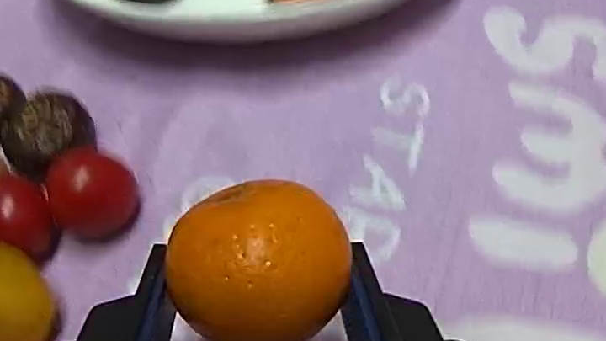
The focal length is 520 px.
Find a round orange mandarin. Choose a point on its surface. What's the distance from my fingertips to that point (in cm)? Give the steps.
Where the fingertips would meet: at (267, 270), depth ≈ 12.9 cm
Round orange mandarin: at (258, 263), depth ≈ 9.8 cm
Ahead = object depth - fingertip depth = 9.8 - 12.9 = -3.1 cm
Right of the fingertips ≈ -0.2 cm
Down from the fingertips ≈ -1.0 cm
Distance = √(ahead² + right² + down²) = √((-3.1)² + (-0.2)² + (-1.0)²) = 3.3 cm
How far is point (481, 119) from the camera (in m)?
0.193
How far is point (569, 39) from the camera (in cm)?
21.4
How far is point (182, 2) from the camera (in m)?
0.247
